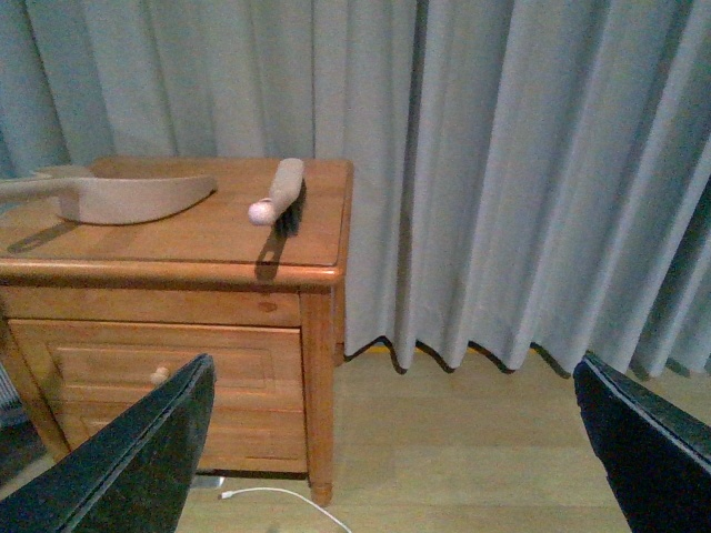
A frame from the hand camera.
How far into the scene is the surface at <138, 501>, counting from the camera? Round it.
7cm
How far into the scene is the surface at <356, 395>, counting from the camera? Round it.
97cm
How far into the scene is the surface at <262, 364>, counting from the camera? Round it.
57cm
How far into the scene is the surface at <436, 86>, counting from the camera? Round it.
72cm
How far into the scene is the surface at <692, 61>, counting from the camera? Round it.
70cm
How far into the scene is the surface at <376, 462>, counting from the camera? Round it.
83cm
